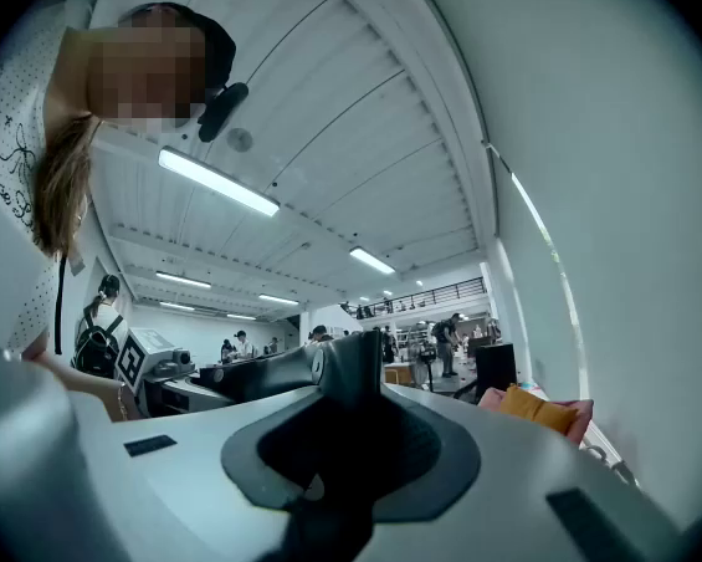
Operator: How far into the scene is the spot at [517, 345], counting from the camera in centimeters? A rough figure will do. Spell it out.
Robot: One hundred ninety-four centimetres
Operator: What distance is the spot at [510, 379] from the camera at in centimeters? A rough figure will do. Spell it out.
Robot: One hundred thirty-seven centimetres
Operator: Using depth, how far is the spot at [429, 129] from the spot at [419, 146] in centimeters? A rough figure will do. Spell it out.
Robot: Nineteen centimetres
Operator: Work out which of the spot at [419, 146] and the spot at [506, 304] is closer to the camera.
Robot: The spot at [419, 146]
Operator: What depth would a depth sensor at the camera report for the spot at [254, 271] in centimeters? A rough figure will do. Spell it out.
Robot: Three hundred sixty-seven centimetres
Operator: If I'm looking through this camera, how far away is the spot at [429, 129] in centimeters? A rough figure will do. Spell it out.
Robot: One hundred thirty-eight centimetres
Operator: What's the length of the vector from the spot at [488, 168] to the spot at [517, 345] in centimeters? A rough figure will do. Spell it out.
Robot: Two hundred twenty-one centimetres
